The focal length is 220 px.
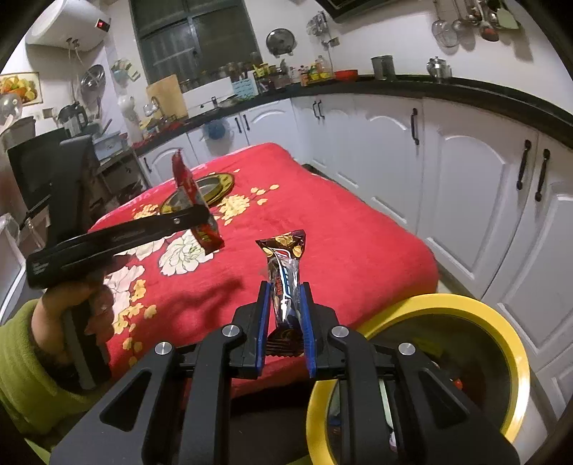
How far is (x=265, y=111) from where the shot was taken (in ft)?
4.861

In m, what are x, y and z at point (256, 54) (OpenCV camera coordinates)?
(-0.285, -1.787, 1.624)

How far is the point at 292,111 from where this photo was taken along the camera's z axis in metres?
1.523

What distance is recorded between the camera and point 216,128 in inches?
55.57

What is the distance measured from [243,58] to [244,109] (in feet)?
2.750

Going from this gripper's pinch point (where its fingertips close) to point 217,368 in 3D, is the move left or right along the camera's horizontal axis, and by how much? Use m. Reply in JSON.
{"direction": "left", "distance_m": 0.023}

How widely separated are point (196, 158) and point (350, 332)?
170.9 cm

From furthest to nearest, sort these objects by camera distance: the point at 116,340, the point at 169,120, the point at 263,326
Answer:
1. the point at 169,120
2. the point at 116,340
3. the point at 263,326

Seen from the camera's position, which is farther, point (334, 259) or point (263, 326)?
point (334, 259)

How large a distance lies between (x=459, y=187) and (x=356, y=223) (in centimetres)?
50.2

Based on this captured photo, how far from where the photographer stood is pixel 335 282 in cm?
22.4

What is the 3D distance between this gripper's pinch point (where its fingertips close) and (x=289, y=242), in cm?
3.4

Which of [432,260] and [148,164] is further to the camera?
[148,164]

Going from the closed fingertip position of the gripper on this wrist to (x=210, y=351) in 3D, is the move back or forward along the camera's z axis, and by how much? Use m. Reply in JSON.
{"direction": "back", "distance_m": 0.063}

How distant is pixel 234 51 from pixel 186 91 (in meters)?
0.636

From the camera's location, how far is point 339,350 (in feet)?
0.233

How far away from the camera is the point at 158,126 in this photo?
1570mm

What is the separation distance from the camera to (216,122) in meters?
1.394

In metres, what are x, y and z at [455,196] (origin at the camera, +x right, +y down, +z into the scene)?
(0.540, -0.120, 0.533)

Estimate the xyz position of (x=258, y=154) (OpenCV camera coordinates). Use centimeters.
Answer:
(-7.5, -23.1, 59.8)

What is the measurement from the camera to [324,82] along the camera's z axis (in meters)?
1.033

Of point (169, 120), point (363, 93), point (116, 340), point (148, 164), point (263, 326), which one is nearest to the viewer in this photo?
point (263, 326)

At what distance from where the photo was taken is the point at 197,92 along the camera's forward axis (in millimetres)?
1677

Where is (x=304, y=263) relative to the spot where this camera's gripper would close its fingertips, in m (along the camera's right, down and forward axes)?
(0.022, -0.003, 0.126)

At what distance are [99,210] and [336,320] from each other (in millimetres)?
1390

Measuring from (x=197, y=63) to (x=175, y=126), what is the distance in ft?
3.022

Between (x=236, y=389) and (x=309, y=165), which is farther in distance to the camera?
(x=309, y=165)
